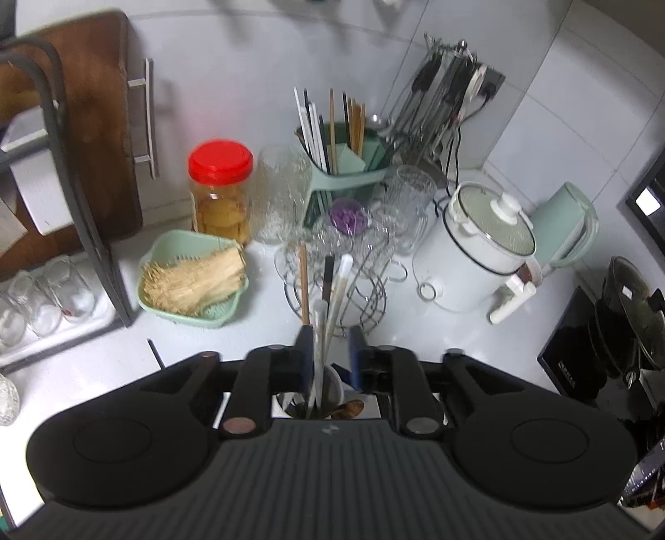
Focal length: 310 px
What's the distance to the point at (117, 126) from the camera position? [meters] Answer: 0.281 meters.
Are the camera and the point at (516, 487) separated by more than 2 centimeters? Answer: yes
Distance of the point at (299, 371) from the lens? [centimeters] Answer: Around 10.2 centimeters.
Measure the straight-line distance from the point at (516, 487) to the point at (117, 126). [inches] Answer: Just about 16.8 inches.
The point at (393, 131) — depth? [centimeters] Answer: It's roughly 57.6 centimeters from the lens.
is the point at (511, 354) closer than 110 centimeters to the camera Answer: yes
